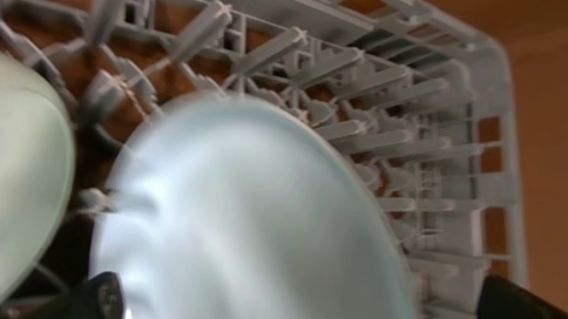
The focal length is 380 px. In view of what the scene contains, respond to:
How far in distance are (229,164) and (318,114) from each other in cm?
15.6

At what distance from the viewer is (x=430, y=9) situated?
0.316 meters

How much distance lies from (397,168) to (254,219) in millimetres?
250

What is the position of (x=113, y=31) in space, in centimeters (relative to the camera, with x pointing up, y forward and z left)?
(8.4, 25.0, 11.1)

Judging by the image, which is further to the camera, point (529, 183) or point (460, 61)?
point (529, 183)

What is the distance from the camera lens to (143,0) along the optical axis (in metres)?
0.259

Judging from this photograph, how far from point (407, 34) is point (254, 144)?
0.244 meters

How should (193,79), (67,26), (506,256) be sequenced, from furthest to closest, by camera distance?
1. (506,256)
2. (193,79)
3. (67,26)

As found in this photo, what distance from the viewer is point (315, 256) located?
6.02 inches

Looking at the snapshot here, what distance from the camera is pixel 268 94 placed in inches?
11.65

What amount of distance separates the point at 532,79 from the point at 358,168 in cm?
36.4

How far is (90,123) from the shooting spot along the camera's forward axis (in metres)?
0.224

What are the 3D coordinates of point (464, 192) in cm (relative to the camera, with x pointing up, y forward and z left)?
(-3.7, 41.0, -19.8)

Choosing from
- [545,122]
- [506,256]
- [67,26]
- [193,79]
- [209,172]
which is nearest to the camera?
[209,172]

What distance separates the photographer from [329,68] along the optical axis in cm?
28.6

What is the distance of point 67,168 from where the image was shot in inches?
6.85

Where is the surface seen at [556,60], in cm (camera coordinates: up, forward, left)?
(13.8, 50.7, -38.0)

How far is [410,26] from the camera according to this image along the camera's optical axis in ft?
1.083

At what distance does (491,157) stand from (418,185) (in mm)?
81

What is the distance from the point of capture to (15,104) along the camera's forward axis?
0.435ft

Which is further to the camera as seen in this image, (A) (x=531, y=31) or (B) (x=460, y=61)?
(A) (x=531, y=31)

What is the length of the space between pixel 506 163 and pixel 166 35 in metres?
0.340

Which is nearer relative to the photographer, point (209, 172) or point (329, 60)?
point (209, 172)
